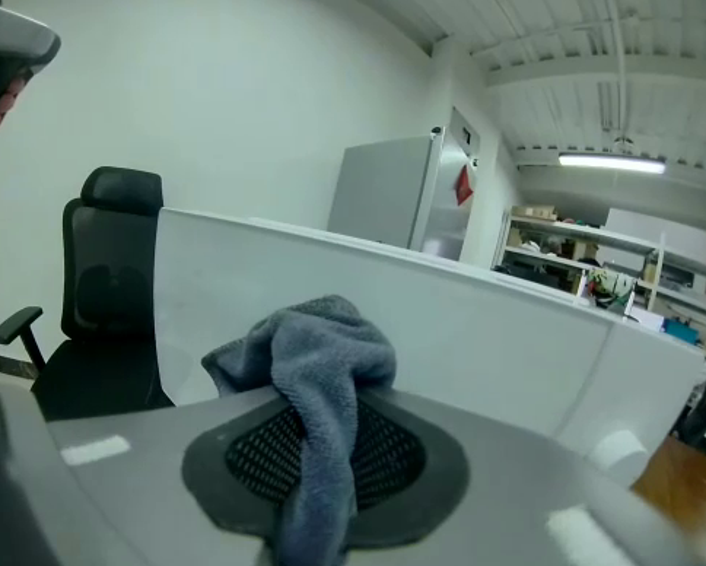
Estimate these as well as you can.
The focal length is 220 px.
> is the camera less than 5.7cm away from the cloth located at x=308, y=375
No.
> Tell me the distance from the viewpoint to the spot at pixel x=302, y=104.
Its depth is about 93.1cm.
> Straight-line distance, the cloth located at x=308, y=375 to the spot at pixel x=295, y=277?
It's about 5.9cm.
